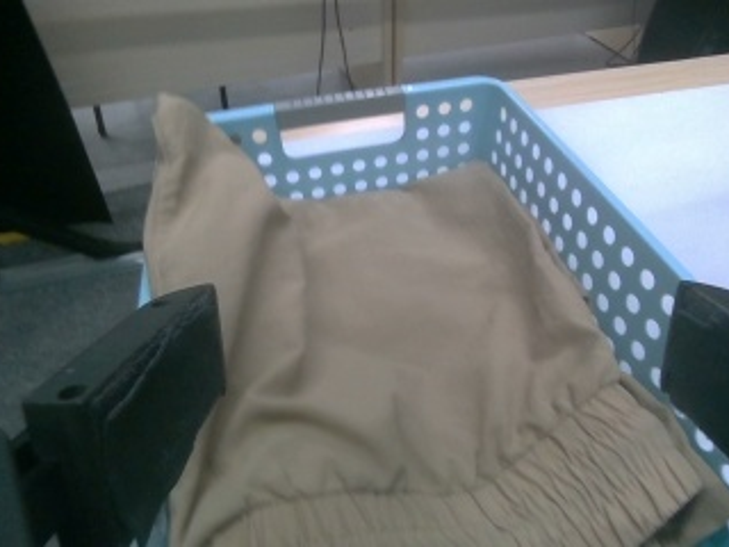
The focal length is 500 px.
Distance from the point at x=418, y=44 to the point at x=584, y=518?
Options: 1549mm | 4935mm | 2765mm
1549mm
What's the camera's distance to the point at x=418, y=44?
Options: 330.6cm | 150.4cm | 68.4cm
150.4cm
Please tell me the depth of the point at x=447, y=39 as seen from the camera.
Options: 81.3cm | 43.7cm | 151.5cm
151.5cm
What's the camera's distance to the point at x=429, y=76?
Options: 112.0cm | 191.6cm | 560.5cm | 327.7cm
191.6cm
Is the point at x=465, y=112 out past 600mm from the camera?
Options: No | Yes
No
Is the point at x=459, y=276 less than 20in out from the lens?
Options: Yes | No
Yes
